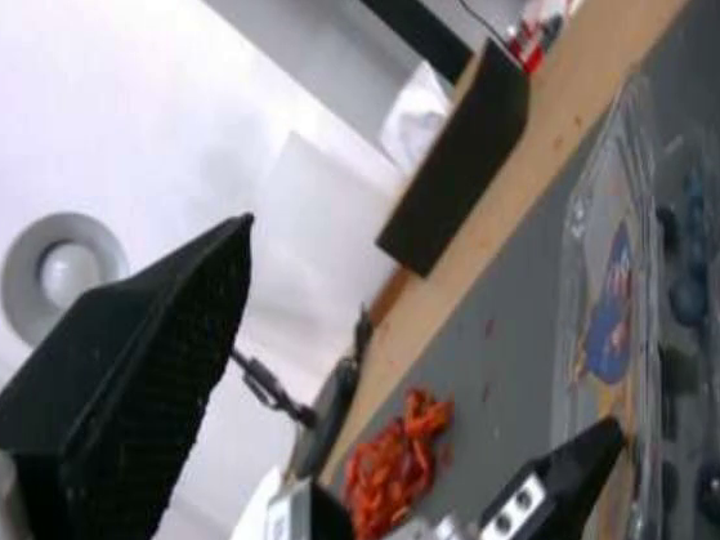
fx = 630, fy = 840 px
nearest pick (the surface at x=455, y=253, the container @ x=662, y=349) - the container @ x=662, y=349
range to the surface at x=222, y=179 - 99.7 cm
the surface at x=455, y=253 to the container @ x=662, y=349 dist - 46.5 cm
estimated depth of the surface at x=119, y=424 - 8.3 cm
the surface at x=530, y=495 vs the surface at x=16, y=197 closest - the surface at x=530, y=495
viewer distance to the surface at x=341, y=152 - 89.3 cm
